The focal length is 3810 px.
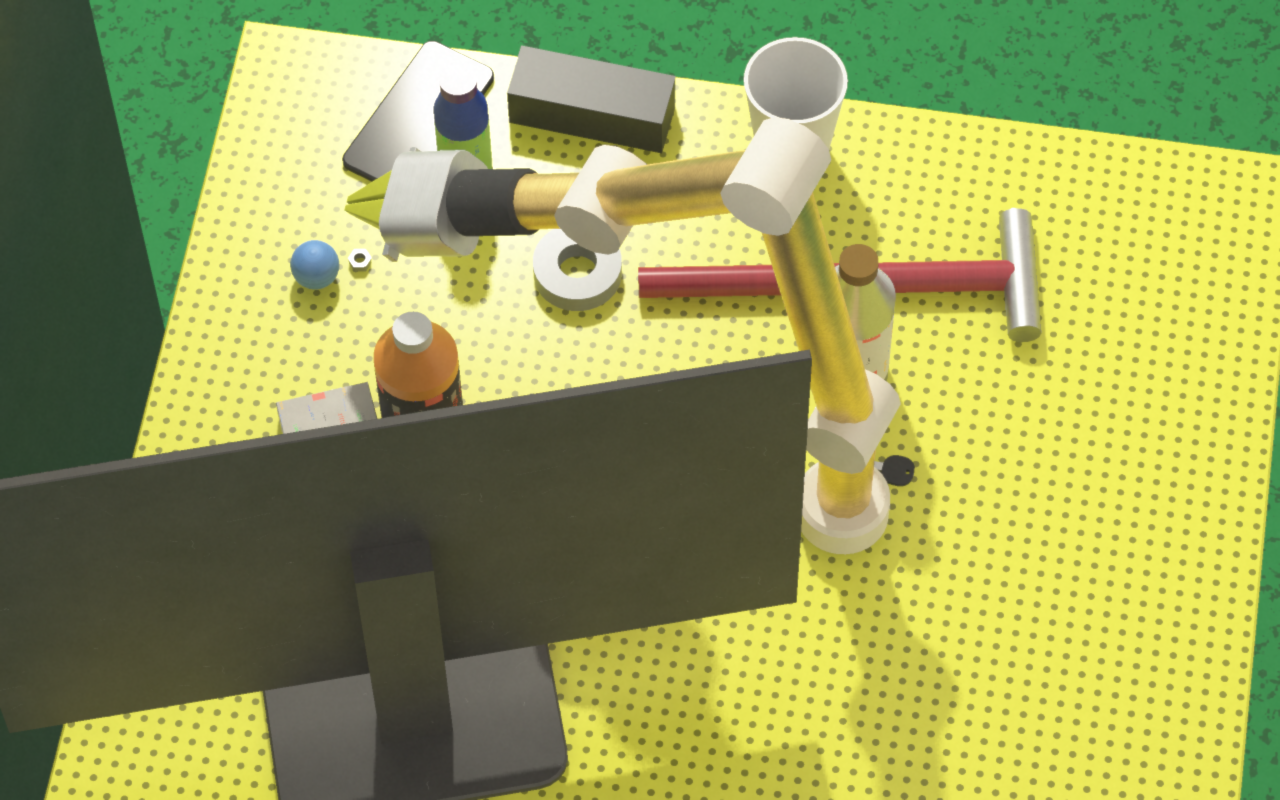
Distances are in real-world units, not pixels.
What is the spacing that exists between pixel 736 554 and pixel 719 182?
293mm

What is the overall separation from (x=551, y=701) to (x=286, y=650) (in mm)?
230

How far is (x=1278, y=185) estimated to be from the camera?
312.4cm

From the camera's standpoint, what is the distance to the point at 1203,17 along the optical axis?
4.170m

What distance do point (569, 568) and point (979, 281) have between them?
1.653ft

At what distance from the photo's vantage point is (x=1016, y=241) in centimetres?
306.9

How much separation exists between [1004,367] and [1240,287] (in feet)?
0.680

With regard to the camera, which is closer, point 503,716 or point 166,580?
point 166,580

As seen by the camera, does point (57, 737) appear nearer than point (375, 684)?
No

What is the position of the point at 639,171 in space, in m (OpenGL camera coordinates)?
(0.000, 0.164, -2.744)

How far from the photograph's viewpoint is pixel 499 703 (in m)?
2.890

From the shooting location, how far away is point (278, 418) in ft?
9.923

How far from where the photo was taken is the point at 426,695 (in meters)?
2.815

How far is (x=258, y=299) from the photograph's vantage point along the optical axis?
3079 mm

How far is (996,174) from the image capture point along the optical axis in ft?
10.275

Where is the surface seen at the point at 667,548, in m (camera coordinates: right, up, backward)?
(0.020, -0.107, -2.737)

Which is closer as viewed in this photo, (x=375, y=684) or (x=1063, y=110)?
(x=375, y=684)

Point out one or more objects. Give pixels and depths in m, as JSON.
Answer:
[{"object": "bottle", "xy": [416, 367], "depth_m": 2.916}]
